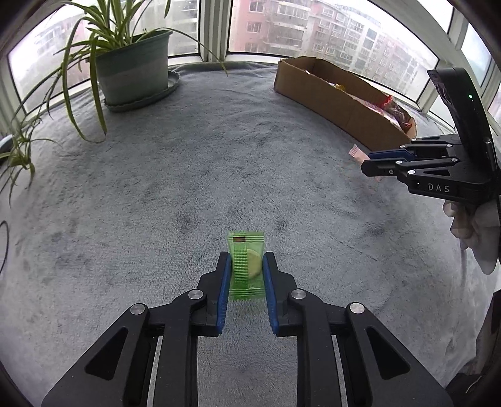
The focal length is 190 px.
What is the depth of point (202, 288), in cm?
8.6
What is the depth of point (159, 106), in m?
0.25
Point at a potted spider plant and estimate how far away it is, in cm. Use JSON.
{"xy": [127, 62], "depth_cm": 17.3}
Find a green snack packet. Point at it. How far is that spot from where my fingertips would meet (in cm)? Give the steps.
Where the fingertips would meet: pixel (246, 258), depth ≈ 13.1 cm
Green snack packet: pixel (246, 246), depth ≈ 12.7 cm
Forward = object depth − fingertip depth = 12.7 − 13.1 = -0.4 cm
Right of the fingertips ≈ 0.0 cm
Down from the fingertips ≈ -0.9 cm
Total distance = √(forward² + right² + down²) = √((-0.4)² + 0.0² + (-0.9)²) = 1.0 cm
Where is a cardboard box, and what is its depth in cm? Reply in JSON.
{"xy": [312, 91], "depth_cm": 25.3}
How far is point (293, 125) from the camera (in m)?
0.25
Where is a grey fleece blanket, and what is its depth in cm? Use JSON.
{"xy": [121, 222], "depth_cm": 15.4}
